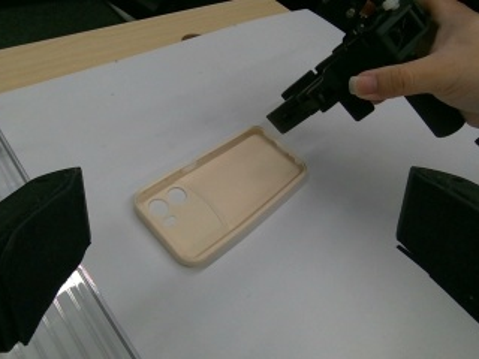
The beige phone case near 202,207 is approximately 0.085 metres in width.
